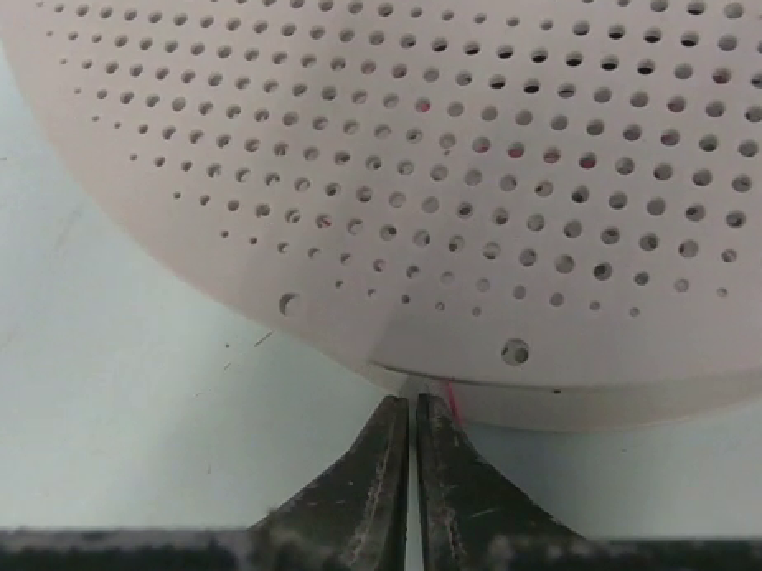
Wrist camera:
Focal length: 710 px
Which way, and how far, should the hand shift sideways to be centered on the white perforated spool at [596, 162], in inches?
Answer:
0.9 in to the right
